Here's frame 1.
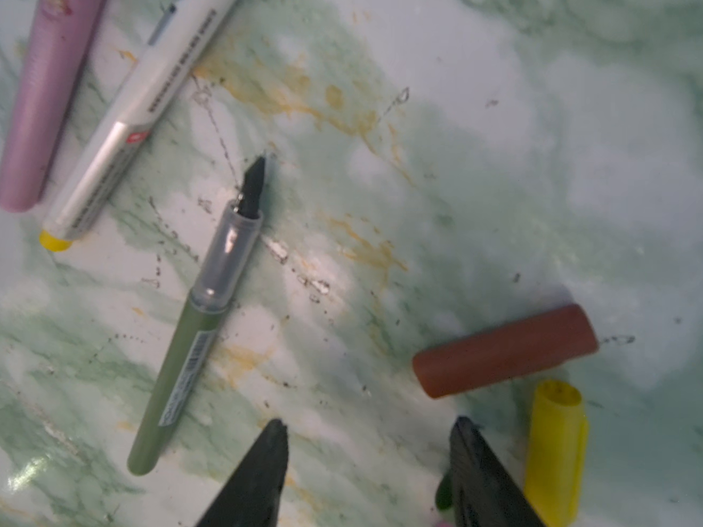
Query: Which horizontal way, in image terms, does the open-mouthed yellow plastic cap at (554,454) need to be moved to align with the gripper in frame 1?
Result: left
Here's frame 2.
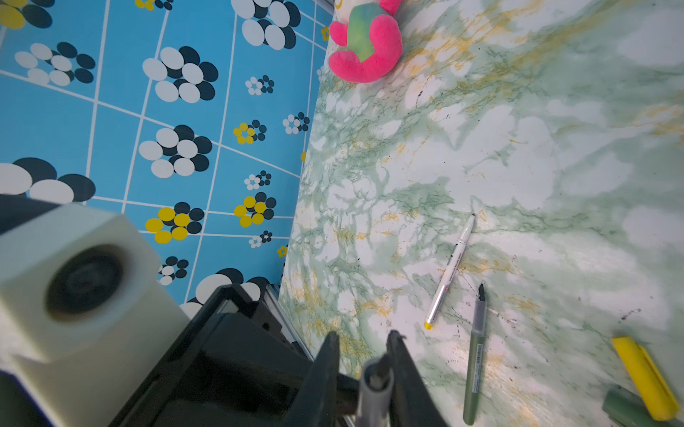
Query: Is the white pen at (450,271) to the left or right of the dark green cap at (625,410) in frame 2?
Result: left
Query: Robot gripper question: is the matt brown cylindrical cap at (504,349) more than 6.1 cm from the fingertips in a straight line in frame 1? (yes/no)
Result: no
